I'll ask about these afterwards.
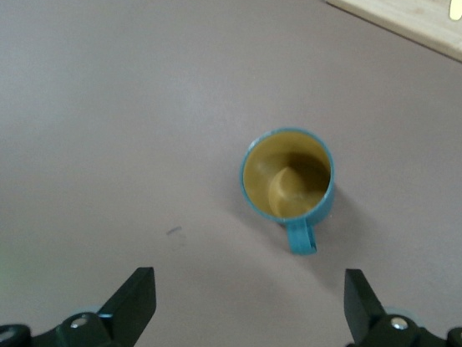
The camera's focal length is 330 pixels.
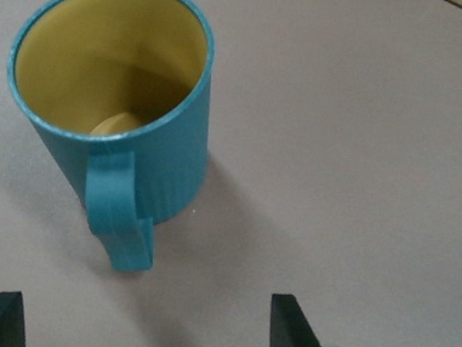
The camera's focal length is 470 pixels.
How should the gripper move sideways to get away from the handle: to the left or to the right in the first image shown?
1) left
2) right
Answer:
1)
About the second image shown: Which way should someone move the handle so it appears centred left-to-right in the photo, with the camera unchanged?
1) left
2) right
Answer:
2)
